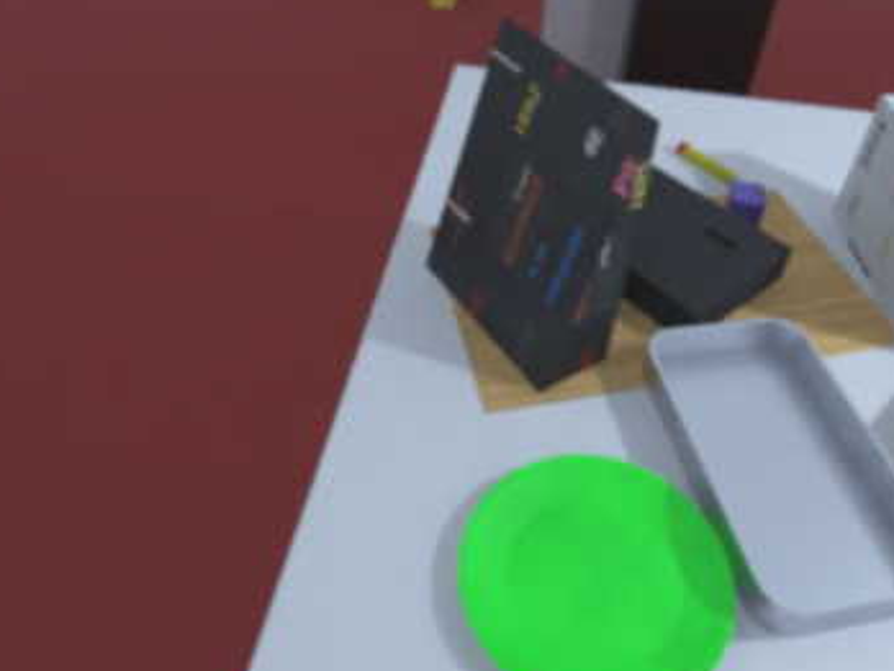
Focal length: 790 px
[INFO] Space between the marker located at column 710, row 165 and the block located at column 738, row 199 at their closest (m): 0.017 metres
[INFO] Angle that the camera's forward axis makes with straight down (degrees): 44°
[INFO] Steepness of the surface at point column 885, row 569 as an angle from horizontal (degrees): 0°
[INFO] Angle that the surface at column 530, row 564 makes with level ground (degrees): 0°
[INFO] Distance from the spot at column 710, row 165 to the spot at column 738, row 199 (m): 0.085 metres
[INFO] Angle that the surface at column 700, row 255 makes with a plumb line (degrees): 89°
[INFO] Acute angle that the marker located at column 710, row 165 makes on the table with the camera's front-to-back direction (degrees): 36°
